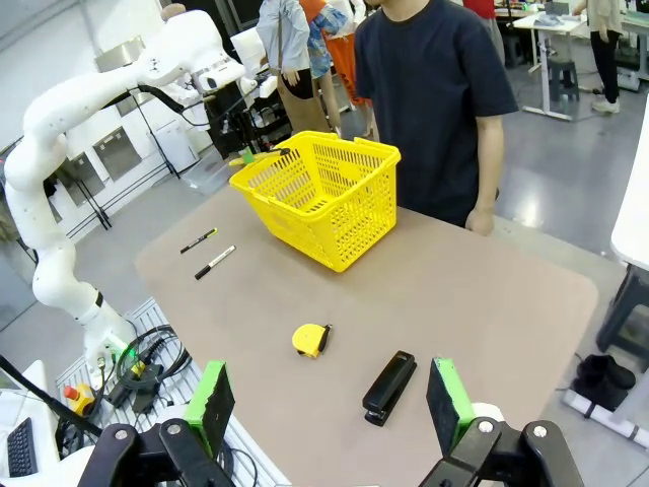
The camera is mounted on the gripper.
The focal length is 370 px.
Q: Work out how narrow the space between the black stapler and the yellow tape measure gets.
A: 13.6cm.
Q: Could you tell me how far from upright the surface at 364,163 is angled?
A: 7 degrees.
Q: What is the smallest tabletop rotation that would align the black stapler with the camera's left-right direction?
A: 55 degrees.
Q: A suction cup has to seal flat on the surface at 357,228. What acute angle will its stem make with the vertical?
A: 81 degrees.
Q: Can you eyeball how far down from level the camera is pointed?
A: 38 degrees.
